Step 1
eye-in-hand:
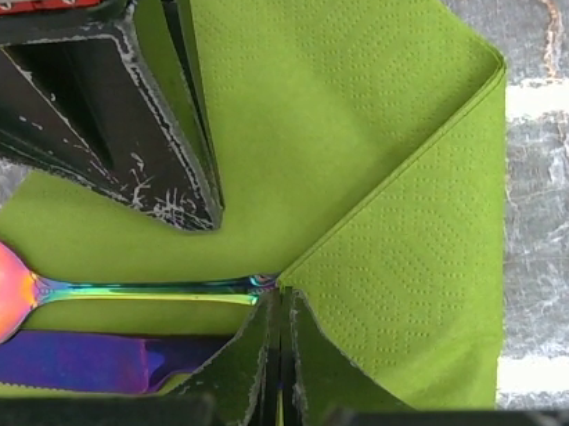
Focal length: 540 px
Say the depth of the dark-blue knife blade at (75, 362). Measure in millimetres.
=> Approximately 174 millimeters.
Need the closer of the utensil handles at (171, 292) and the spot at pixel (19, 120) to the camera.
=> The spot at pixel (19, 120).
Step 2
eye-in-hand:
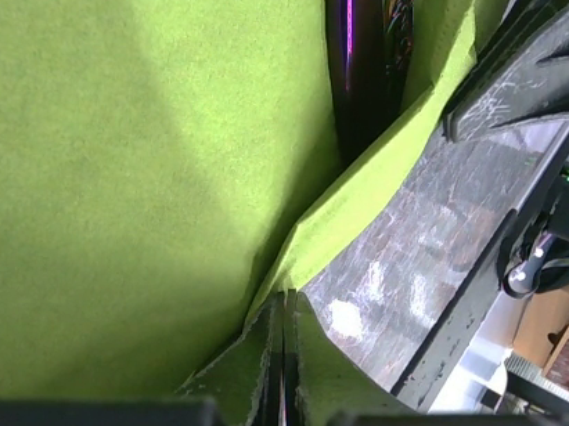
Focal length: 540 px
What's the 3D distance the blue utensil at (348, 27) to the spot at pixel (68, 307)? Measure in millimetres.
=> Approximately 81 millimeters.
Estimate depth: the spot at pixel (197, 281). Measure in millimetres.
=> Approximately 119 millimeters.
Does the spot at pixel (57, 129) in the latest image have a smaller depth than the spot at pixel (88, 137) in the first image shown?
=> Yes.
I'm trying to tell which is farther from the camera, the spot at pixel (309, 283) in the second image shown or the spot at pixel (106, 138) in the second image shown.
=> The spot at pixel (309, 283) in the second image shown.
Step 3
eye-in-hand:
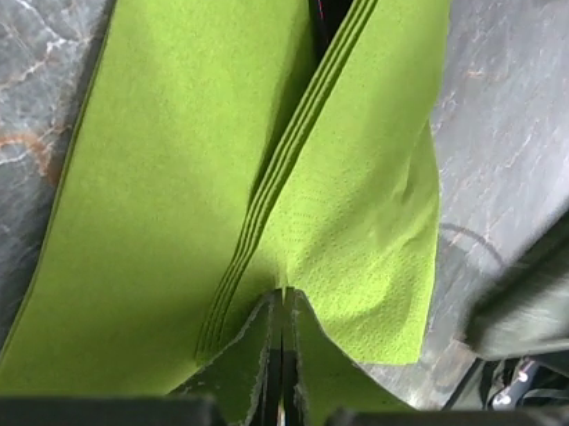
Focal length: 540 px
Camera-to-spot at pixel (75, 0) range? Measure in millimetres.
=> Approximately 83 millimeters.
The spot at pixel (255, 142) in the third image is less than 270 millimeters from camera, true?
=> Yes.
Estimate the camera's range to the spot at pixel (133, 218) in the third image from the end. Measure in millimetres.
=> Approximately 174 millimeters.
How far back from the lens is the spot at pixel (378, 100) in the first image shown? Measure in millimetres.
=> Approximately 158 millimeters.
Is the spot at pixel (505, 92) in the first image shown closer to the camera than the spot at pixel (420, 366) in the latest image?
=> Yes.
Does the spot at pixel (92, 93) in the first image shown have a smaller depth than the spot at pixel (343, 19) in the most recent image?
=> Yes.
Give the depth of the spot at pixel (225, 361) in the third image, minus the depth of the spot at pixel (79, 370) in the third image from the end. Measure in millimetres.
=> -79 millimeters.
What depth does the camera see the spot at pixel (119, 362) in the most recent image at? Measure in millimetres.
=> Approximately 111 millimeters.
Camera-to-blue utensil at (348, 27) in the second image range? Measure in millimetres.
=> Approximately 120 millimeters.
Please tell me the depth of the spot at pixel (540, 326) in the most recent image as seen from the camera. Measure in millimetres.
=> Approximately 141 millimeters.
